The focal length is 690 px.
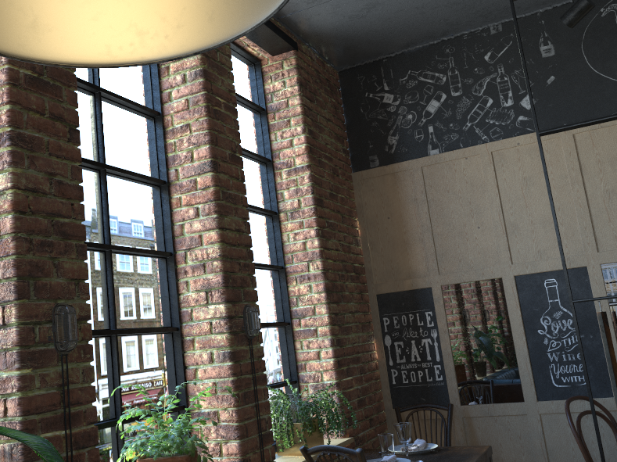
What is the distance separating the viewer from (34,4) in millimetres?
1057

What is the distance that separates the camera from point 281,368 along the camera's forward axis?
4.07 meters

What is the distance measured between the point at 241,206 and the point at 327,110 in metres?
1.66

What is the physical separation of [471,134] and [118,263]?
278 cm

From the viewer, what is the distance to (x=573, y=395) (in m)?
4.33

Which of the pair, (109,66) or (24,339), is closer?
(109,66)

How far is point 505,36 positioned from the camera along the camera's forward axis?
185 inches

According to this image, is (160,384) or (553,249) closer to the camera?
(160,384)

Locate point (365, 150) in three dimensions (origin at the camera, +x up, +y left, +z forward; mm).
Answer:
(578, -403, 5002)

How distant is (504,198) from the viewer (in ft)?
15.1

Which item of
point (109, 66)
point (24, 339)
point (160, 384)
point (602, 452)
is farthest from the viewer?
point (160, 384)

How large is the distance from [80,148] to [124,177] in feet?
0.94

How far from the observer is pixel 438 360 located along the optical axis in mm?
4651

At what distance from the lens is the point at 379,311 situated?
4832mm

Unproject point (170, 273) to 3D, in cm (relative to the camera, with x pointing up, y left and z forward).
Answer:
(-20, 63, 313)

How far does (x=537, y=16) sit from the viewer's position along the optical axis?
4.64 meters

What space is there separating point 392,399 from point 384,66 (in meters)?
2.32

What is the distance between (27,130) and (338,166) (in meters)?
2.93

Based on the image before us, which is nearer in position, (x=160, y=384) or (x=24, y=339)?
(x=24, y=339)

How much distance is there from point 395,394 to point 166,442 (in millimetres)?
2540

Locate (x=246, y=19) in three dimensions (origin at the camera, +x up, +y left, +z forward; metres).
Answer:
(0.33, 0.10, 1.06)

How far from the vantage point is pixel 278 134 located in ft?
14.3

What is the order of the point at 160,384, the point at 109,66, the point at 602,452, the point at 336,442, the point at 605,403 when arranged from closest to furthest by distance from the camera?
the point at 109,66 → the point at 602,452 → the point at 160,384 → the point at 336,442 → the point at 605,403
